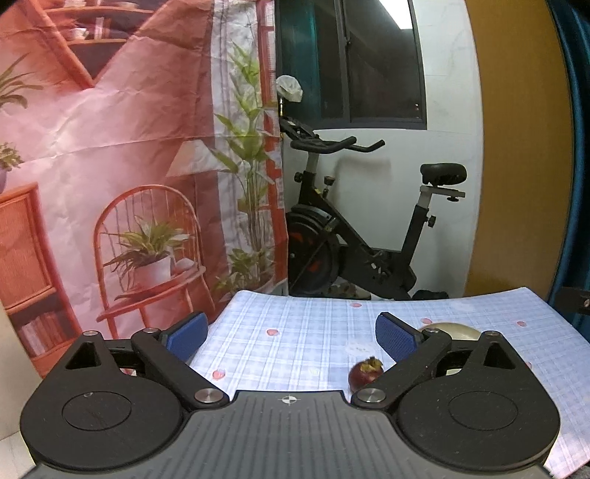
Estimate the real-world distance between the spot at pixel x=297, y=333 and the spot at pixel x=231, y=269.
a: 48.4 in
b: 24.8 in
b
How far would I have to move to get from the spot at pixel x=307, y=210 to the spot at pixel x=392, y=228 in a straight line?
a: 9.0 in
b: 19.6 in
b
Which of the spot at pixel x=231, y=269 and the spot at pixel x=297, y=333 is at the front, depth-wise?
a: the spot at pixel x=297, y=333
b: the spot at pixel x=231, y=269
a
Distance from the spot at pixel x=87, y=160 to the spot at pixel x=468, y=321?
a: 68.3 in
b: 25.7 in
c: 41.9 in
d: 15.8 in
c
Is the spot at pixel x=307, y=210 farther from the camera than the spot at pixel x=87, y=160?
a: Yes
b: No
a
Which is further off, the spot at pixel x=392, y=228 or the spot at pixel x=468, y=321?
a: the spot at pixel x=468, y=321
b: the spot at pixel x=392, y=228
b
